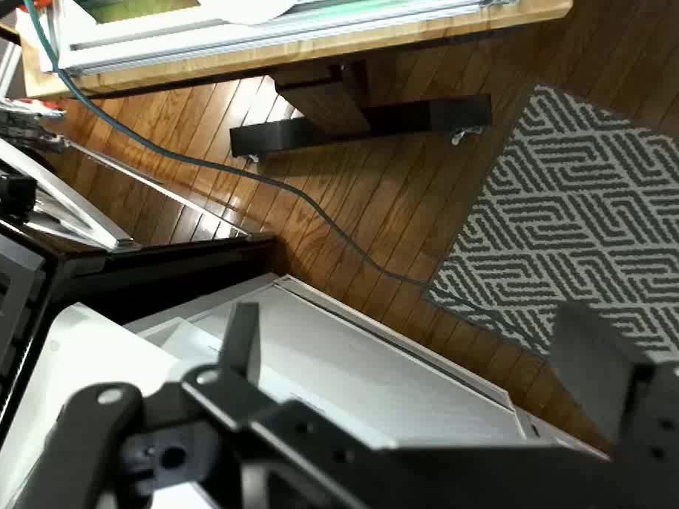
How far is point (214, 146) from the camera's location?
1.418 meters

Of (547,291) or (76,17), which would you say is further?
(547,291)

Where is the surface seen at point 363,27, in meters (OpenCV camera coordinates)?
(0.022, -0.223, 0.539)

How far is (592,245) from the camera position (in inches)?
48.88

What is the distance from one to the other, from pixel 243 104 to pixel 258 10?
0.875 meters

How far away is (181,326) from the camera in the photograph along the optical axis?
0.711 metres

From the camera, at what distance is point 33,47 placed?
1.977 feet

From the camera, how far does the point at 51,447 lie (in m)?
0.091

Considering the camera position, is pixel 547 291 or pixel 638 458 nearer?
pixel 638 458

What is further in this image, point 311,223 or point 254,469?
point 311,223

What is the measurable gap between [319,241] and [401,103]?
15.19 inches

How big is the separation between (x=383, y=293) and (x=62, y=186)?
31.79 inches

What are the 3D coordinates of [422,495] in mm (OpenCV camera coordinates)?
(11, 33, 75)

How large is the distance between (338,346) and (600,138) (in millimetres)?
744

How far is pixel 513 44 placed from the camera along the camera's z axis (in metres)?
1.240

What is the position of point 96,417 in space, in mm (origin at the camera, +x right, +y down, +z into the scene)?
(-45, 30, 98)

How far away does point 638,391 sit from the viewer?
0.116 metres

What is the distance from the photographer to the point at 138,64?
59.9 centimetres

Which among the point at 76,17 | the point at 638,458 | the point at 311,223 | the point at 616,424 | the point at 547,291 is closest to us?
the point at 638,458

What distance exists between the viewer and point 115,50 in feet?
1.941

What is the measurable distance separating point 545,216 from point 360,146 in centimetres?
45.4

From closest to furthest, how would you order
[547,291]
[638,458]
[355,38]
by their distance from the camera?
[638,458], [355,38], [547,291]

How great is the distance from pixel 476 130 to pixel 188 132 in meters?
0.733
